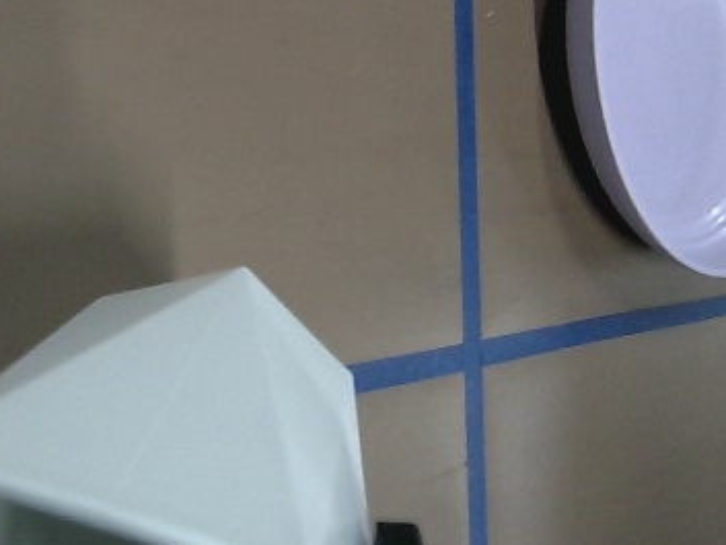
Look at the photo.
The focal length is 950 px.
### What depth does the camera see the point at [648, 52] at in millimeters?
Approximately 414 mm

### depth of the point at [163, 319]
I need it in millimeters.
Approximately 197 mm

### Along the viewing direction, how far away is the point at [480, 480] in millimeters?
Approximately 352 mm

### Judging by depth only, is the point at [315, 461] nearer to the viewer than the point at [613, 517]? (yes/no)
Yes

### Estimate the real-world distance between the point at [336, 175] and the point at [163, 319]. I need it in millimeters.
Approximately 114 mm

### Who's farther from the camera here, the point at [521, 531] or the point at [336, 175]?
The point at [521, 531]

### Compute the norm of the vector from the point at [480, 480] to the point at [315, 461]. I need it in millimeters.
Approximately 198 mm

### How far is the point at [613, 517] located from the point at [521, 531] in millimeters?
Approximately 62 mm

